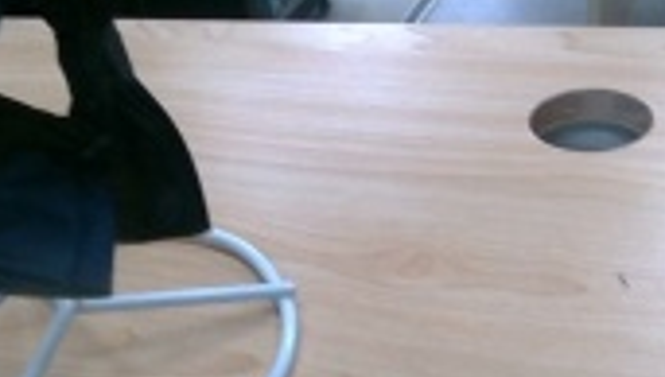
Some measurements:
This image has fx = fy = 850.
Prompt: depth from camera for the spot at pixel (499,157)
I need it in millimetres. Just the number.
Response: 352

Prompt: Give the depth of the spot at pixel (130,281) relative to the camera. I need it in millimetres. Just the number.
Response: 322

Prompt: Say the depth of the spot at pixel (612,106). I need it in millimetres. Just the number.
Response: 372

